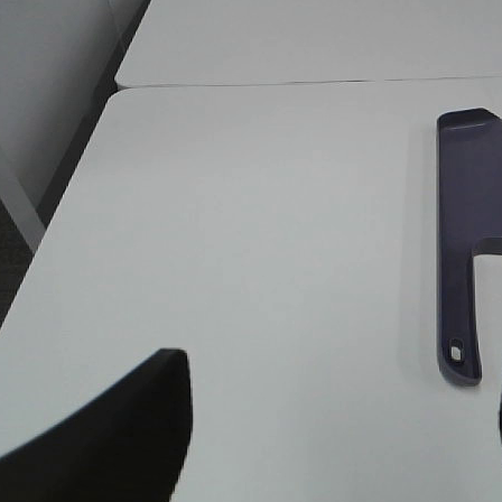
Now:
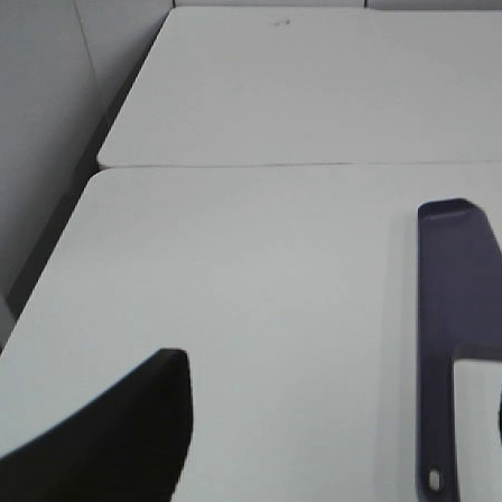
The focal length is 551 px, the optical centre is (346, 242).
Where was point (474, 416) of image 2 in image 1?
[494, 300]
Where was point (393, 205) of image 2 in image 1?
[413, 116]
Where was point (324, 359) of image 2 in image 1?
[346, 252]
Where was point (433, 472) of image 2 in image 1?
[454, 346]
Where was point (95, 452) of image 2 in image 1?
on the gripper
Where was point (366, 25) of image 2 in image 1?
out of view
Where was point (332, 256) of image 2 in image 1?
[352, 162]
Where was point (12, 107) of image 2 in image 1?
[32, 23]
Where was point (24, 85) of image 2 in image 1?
[42, 3]
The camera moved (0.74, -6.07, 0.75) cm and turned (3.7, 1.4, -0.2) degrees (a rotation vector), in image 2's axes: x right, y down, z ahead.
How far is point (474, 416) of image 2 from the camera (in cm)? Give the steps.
In image 1: (494, 300)
Lens distortion: small
Without the rotation = (494, 300) rotated by (-3.7, -1.4, 0.2) degrees = (481, 336)
Shift in y = 336 - 416 = -80 px
Pixels from centre = 336 - 242 = 94 px
Depth = (focal length * move down - pixels from centre * move ahead) / shift = (551 * (-6.07) - 94 * 0.75) / (-80) = (-3344.57 - 70.5) / (-80) = -3415.07 / (-80) = 42.7 cm
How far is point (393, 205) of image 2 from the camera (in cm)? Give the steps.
In image 1: (413, 116)
Lens distortion: small
Without the rotation = (413, 116) rotated by (-3.7, -1.4, 0.2) degrees = (399, 153)
Shift in y = 153 - 205 = -52 px
Pixels from centre = 153 - 242 = -89 px
Depth = (focal length * move down - pixels from centre * move ahead) / shift = (551 * (-6.07) - (-89) * 0.75) / (-52) = (-3344.57 - (-66.75)) / (-52) = -3277.82 / (-52) = 63.0 cm
